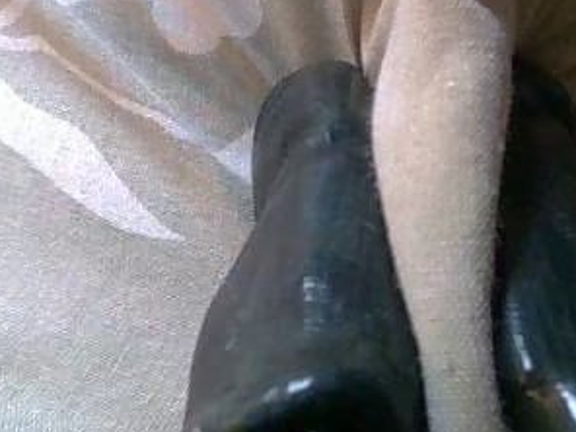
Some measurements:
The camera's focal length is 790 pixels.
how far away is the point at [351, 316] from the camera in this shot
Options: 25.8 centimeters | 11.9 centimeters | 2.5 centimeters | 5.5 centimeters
5.5 centimeters

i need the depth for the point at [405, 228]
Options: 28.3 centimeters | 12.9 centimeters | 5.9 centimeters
5.9 centimeters

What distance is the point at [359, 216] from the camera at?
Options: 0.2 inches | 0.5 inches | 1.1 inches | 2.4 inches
2.4 inches

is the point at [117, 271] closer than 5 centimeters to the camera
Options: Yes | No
No

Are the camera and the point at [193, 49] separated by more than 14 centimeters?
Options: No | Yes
No

